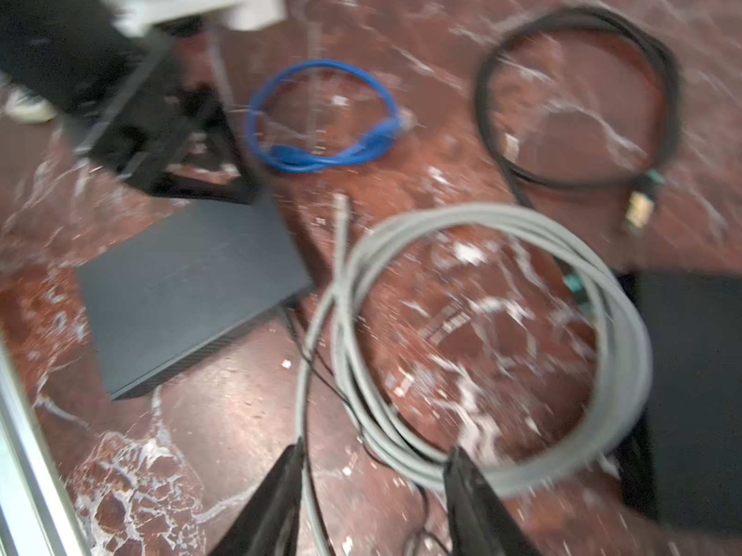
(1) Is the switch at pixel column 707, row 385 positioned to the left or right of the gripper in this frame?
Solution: Right.
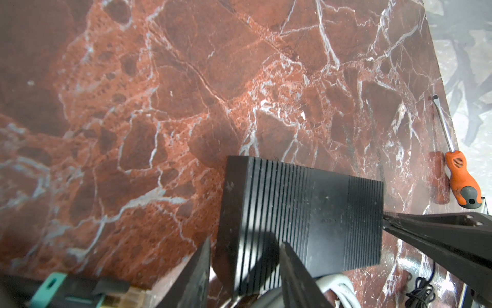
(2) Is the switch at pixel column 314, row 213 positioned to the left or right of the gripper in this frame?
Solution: Right.
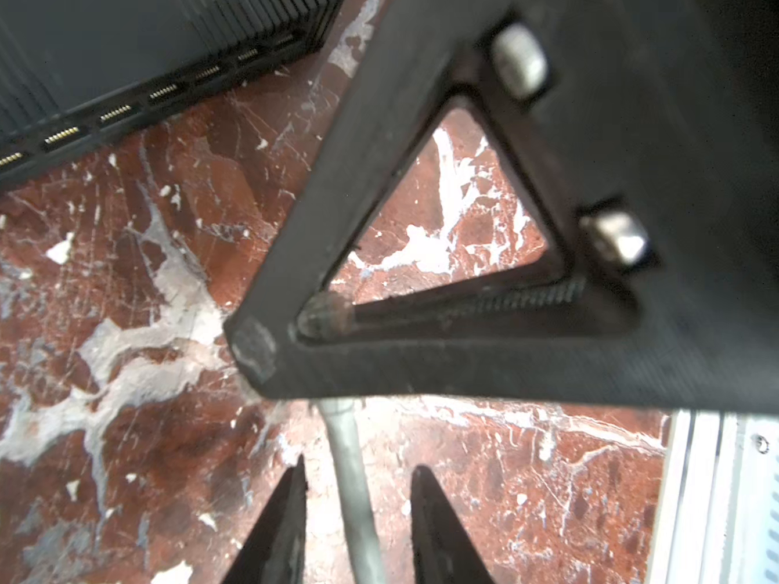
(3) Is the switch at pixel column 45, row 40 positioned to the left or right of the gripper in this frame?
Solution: Left.
